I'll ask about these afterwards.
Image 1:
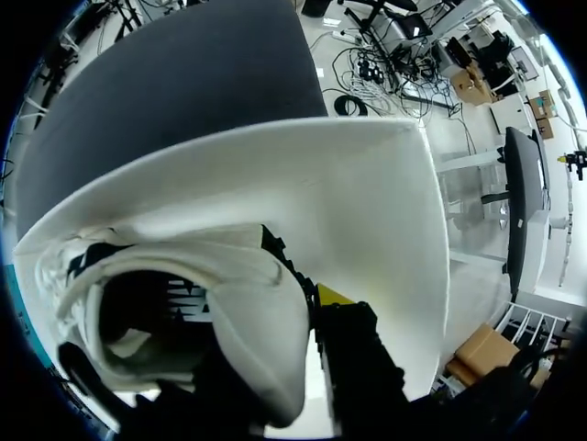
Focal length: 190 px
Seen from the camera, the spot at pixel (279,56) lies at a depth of 17.5 cm.
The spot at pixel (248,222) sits 16.7 cm from the camera.
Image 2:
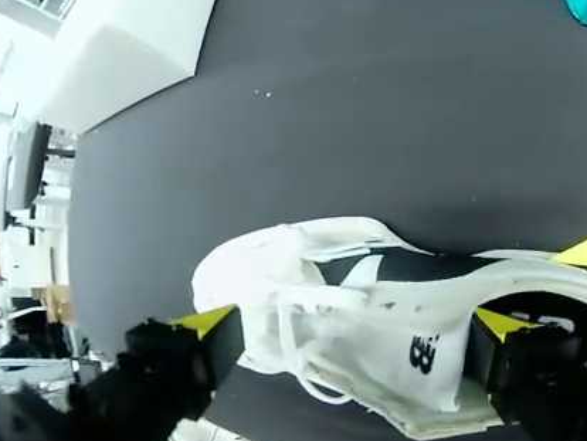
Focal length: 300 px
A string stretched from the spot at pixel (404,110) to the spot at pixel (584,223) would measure 16.1 cm.
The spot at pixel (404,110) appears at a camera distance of 19.9 cm.
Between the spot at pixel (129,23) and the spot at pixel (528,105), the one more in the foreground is the spot at pixel (528,105).
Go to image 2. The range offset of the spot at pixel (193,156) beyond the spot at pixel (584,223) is 16.7 cm.
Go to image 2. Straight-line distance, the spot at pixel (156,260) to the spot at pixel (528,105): 38.9 cm.
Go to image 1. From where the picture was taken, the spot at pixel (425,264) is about 6.0 cm away.
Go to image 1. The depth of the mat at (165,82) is 15.4 cm.
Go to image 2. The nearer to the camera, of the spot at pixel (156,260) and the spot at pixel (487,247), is the spot at pixel (487,247).
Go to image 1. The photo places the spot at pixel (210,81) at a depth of 16.4 cm.
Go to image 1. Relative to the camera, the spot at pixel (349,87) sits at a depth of 96.8 cm.
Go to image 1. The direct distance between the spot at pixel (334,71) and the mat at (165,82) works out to 116.3 cm.
